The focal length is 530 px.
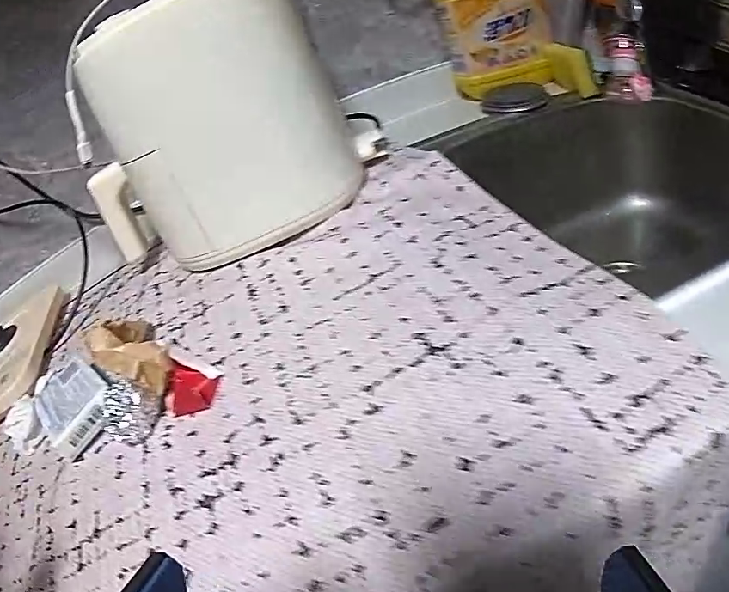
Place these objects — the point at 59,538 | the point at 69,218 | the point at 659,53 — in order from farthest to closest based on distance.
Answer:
1. the point at 69,218
2. the point at 659,53
3. the point at 59,538

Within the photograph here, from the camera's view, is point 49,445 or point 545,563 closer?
point 545,563

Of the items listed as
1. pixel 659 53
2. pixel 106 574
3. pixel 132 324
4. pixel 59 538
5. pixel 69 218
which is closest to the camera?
pixel 106 574

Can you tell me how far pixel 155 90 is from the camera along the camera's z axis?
0.38 metres

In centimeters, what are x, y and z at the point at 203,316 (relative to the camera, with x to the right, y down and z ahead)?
(-13.6, 1.4, 43.4)

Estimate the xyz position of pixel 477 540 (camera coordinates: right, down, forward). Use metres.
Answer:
(0.048, 0.102, 0.203)

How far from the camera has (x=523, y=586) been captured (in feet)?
0.66

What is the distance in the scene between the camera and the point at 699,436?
201mm

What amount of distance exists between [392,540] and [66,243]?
2.014 ft

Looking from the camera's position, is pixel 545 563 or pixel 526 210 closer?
pixel 545 563

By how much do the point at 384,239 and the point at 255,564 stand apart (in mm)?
266

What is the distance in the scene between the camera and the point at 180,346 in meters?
0.41

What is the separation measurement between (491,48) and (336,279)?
1.290ft

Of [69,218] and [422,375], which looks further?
[69,218]

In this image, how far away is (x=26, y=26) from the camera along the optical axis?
481 mm

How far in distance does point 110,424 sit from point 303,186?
9.77 inches

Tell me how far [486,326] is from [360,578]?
16.0cm

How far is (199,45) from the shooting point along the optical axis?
365mm

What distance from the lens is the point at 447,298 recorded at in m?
0.34

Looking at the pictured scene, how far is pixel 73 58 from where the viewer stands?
1.196 ft

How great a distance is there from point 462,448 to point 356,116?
0.46m

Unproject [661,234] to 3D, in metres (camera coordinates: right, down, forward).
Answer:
(0.349, -0.087, 0.561)

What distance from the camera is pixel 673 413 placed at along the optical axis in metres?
0.21
